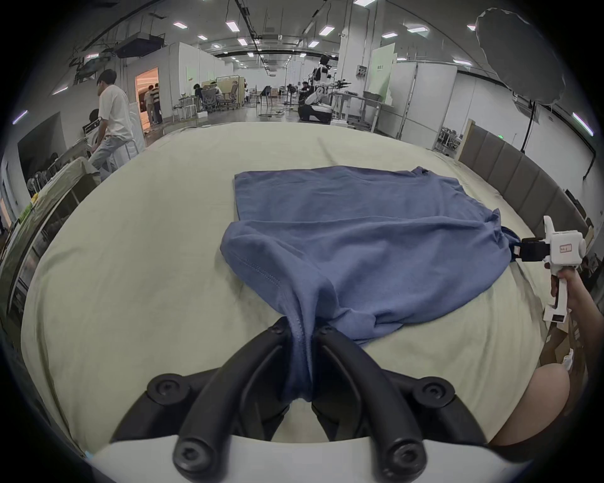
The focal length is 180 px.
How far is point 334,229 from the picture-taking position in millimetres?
205

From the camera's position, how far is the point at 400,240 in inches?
7.67

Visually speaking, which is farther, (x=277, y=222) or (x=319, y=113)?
(x=319, y=113)

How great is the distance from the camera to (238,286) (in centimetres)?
14.6

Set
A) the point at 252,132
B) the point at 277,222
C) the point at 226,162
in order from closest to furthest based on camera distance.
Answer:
the point at 277,222 < the point at 226,162 < the point at 252,132

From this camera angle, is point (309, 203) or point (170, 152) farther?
point (170, 152)

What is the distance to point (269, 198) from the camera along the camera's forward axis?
253 mm

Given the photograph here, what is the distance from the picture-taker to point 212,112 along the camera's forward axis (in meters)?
4.548

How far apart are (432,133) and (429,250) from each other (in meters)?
3.134

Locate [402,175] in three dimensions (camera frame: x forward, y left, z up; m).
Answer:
(0.381, -0.249, 0.166)

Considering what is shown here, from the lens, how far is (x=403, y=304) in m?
0.124

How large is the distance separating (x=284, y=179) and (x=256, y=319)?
0.237m

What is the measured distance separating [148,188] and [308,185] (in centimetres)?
33.2

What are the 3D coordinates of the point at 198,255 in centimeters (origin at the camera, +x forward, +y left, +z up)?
(17.3, 11.2, -1.5)

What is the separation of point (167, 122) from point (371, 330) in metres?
7.453

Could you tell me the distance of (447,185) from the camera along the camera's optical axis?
1.238ft

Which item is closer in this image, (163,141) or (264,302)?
(264,302)

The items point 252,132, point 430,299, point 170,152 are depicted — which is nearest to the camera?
point 430,299

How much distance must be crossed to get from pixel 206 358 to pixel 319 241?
15.3cm

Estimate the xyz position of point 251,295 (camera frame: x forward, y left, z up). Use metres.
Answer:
(0.140, 0.042, -0.044)

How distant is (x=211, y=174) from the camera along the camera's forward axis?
30.6cm

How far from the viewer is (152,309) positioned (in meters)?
0.122

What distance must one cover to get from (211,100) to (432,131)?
6.352 m
